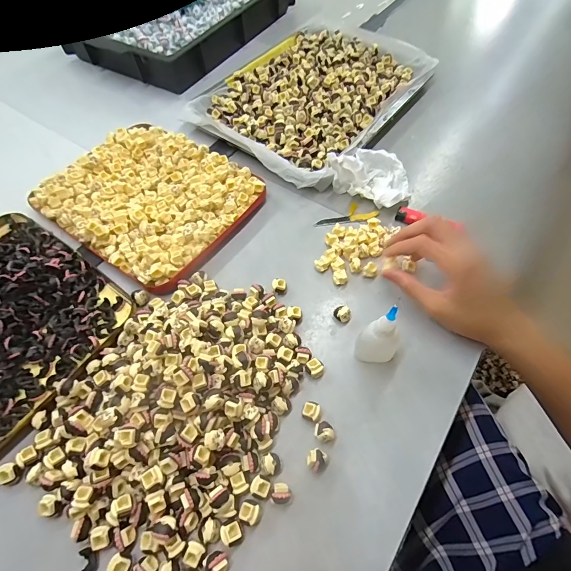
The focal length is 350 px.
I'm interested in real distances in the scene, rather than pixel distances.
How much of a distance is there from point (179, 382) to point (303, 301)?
0.15m

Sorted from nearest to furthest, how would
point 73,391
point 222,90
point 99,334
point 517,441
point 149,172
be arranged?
point 73,391 < point 99,334 < point 149,172 < point 222,90 < point 517,441

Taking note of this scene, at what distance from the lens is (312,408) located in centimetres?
30.0

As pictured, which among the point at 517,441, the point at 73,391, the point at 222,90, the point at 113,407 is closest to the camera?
the point at 113,407

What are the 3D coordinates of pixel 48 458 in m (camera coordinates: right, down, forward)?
(-0.193, 0.141, 0.282)

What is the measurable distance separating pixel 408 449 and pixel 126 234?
0.36 m

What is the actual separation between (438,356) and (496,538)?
207mm

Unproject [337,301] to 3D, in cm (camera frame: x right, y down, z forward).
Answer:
(5.5, 1.7, 36.8)

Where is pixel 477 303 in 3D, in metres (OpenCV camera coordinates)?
(0.174, 0.017, 0.312)

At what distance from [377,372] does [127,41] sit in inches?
25.38

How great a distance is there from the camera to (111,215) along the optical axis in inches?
15.75

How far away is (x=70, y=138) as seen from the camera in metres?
0.55

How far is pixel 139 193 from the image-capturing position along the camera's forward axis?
1.447ft

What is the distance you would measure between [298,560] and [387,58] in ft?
2.25

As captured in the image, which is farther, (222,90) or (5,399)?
(222,90)

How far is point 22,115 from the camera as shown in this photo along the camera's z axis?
1.885 ft

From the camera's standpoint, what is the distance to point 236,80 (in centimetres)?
54.7

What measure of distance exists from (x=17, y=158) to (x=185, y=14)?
37.7 centimetres

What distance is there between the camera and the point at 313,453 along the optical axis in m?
0.28

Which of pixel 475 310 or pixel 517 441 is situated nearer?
pixel 475 310

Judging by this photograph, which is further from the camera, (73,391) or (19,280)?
(19,280)

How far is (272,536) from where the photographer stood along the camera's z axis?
0.27m

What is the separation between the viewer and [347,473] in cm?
28.2
